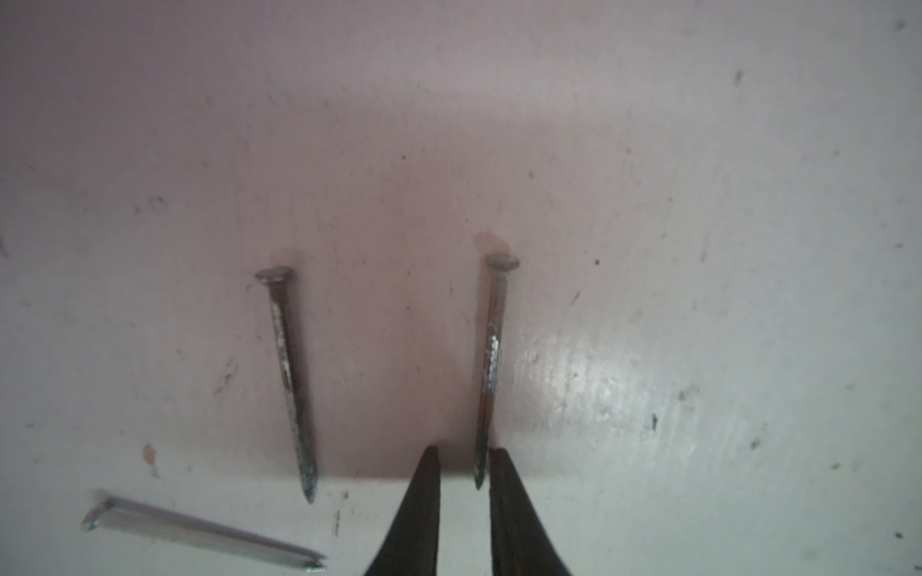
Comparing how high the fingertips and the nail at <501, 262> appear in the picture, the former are lower.
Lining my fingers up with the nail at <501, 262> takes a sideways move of 0.4 inches to the right.
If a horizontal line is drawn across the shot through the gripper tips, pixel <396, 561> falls below it.
